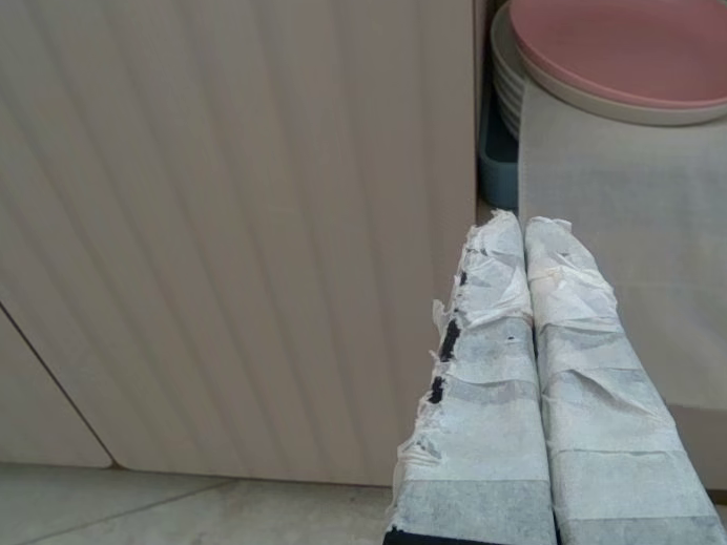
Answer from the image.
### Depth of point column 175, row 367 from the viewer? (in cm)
64.3 centimetres.

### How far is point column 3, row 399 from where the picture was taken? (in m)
0.741 metres.

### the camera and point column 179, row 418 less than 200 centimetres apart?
Yes.

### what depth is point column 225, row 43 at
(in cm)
40.0 centimetres.

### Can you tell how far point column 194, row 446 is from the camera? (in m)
0.746 metres.

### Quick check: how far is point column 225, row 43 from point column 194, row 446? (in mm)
475 millimetres.

